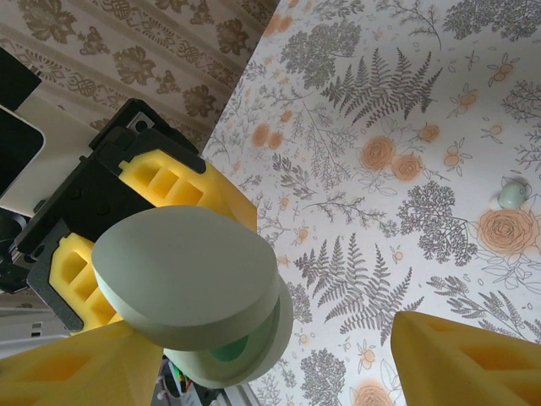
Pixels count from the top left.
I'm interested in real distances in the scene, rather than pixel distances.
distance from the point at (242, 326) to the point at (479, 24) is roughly 38.2 centimeters
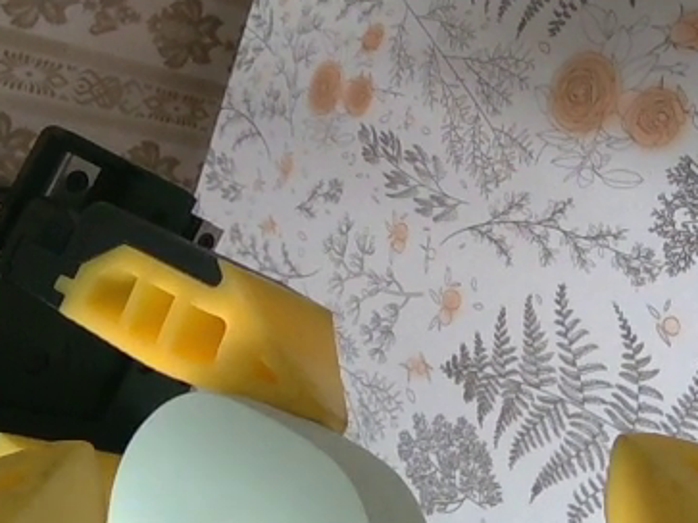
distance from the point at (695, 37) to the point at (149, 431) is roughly 28.2 centimeters
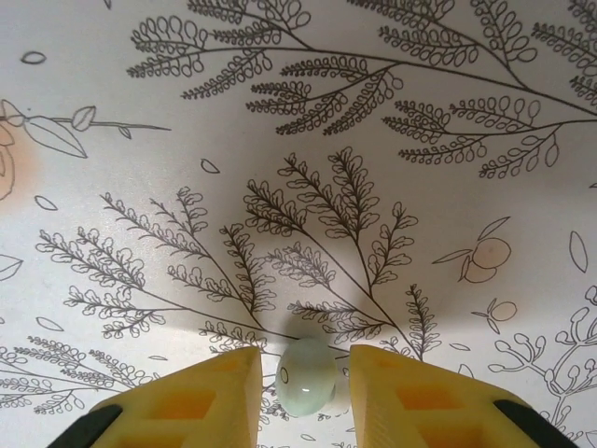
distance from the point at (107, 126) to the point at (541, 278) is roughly 10.7 centimeters
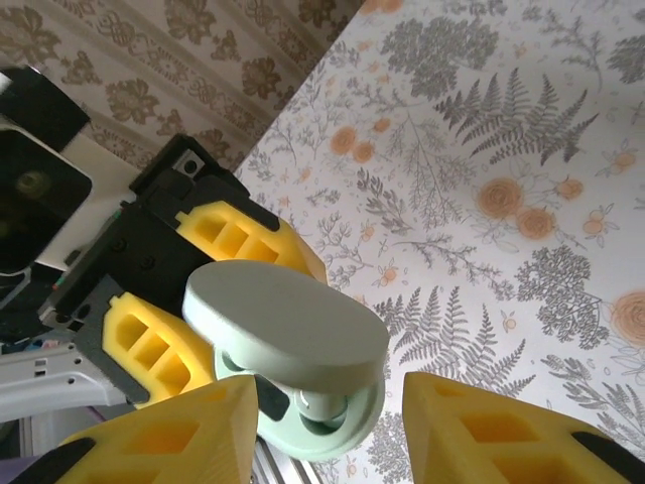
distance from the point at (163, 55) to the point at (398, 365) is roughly 50.6 centimeters
